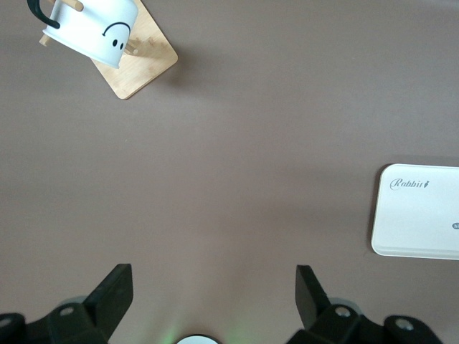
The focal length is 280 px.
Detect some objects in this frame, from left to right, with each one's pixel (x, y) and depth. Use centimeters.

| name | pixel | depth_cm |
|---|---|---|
| white mug | [100, 31] | 32.3 |
| wooden mug rack | [148, 54] | 59.3 |
| white rectangular scale | [417, 212] | 64.2 |

